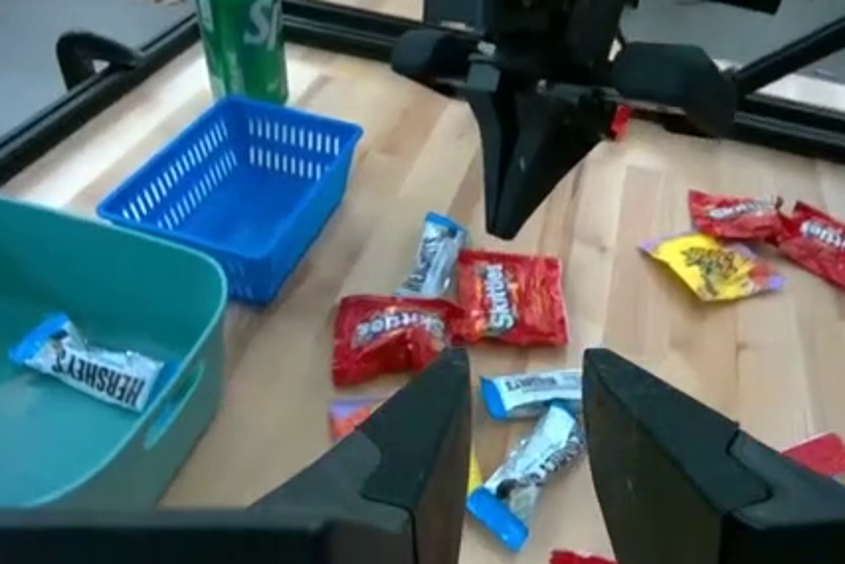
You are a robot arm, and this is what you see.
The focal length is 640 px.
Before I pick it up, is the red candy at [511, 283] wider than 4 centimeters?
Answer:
yep
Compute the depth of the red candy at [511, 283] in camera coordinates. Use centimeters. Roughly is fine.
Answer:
about 43 centimeters
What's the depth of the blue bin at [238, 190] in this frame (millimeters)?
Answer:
about 481 millimeters
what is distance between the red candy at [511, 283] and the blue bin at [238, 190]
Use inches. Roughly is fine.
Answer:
about 9 inches
